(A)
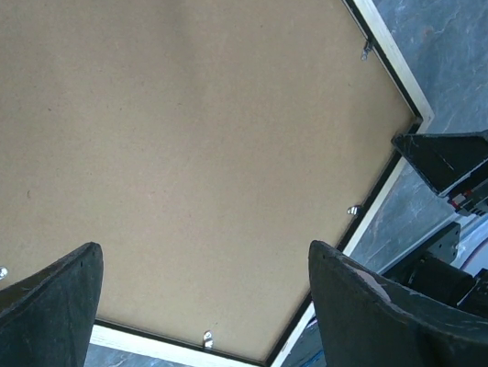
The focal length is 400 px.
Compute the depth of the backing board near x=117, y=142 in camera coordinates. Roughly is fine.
0.25 metres.

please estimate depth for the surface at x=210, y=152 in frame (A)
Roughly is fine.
0.29 metres.

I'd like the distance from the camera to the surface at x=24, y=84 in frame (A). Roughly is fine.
0.21 metres.

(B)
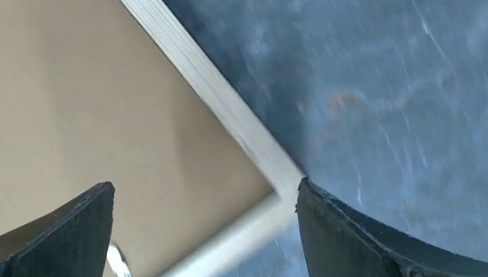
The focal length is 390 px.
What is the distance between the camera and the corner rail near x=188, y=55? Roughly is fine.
0.20 metres.

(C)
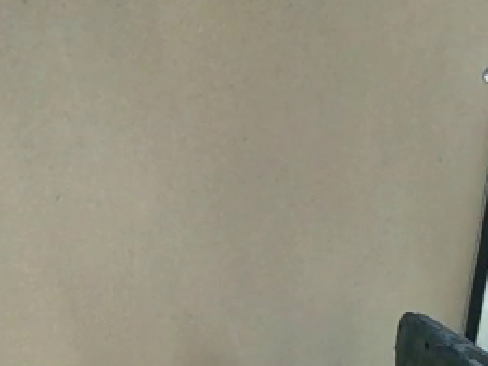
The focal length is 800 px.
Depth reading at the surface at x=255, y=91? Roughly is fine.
0.33 metres.

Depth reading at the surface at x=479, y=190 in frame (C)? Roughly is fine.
0.44 metres.

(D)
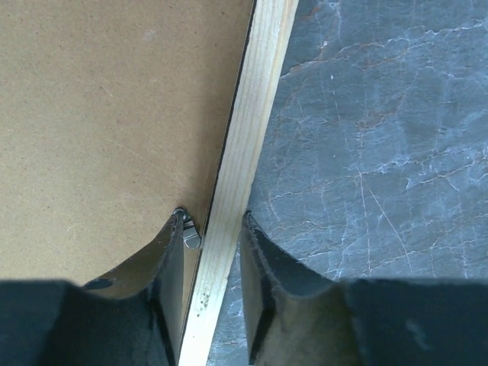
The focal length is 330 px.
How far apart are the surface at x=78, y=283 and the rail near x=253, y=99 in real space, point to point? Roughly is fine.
0.12 metres.

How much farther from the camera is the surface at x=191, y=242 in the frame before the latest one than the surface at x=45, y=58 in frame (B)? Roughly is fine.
0.14 metres.

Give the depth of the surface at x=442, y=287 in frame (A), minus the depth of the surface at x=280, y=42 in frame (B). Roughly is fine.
0.31 metres.

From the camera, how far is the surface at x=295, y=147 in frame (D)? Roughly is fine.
0.16 metres.

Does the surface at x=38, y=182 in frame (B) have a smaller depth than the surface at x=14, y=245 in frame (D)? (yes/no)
No.

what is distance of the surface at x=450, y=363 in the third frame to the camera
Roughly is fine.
0.12 metres.

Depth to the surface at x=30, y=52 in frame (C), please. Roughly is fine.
0.27 metres.

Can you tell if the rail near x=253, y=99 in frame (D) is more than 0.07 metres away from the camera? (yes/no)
Yes.

